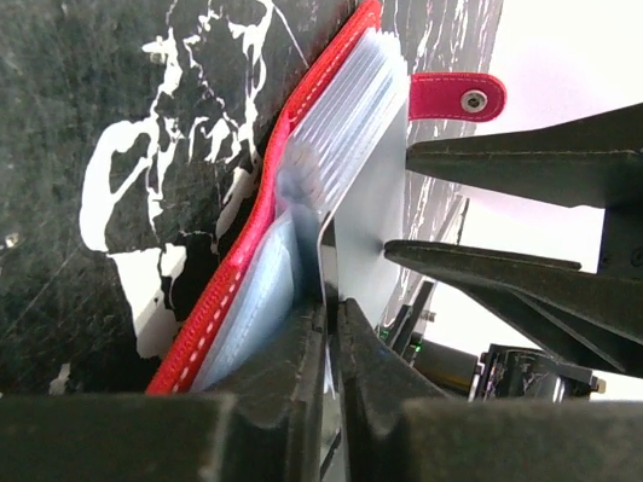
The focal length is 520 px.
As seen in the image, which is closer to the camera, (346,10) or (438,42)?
(346,10)

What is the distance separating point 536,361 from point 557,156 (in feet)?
0.98

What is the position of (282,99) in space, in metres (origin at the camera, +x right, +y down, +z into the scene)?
(-0.009, -0.033, 0.124)

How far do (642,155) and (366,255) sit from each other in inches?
3.08

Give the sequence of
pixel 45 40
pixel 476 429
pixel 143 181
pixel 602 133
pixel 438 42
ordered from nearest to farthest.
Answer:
pixel 476 429 < pixel 45 40 < pixel 143 181 < pixel 602 133 < pixel 438 42

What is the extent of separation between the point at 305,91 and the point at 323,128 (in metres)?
0.01

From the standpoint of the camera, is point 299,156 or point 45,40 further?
point 299,156

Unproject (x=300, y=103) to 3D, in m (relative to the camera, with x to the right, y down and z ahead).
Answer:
(-0.005, -0.034, 0.128)

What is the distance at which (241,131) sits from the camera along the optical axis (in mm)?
110

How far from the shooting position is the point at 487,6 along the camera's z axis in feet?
1.34

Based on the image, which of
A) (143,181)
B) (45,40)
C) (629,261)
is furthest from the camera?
(629,261)

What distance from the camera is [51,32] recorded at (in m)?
0.06

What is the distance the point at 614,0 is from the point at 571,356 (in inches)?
18.36

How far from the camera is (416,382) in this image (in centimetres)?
8.4

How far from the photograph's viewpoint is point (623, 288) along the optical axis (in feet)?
0.41

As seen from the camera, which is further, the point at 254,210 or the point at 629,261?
the point at 629,261

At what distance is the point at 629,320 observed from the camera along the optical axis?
0.396ft

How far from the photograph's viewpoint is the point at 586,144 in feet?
0.44

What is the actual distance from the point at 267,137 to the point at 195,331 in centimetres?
4.9

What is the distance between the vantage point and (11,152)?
0.205 ft

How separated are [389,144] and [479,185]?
38 mm

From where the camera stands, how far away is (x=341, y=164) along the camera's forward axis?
125mm

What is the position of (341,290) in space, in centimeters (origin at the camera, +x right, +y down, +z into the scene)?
(0.6, 1.4, 14.3)
